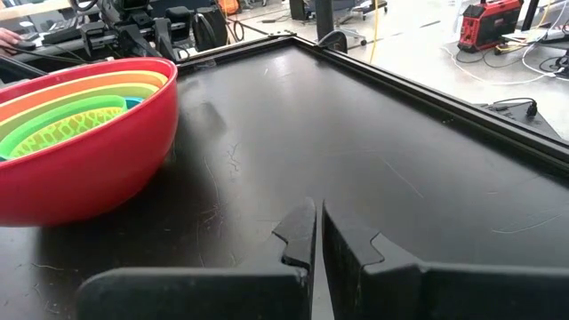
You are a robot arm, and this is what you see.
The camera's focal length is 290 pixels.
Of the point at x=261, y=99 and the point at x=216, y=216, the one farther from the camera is the point at x=261, y=99.
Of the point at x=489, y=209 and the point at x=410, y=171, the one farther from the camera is the point at x=410, y=171.
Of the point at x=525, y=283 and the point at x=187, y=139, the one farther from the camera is the point at x=187, y=139.
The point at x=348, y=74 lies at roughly 514 mm from the camera.
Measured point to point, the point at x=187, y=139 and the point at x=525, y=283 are 408 mm apart.
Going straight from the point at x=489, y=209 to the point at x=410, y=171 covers 75 mm.
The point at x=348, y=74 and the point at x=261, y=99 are 164 mm apart.
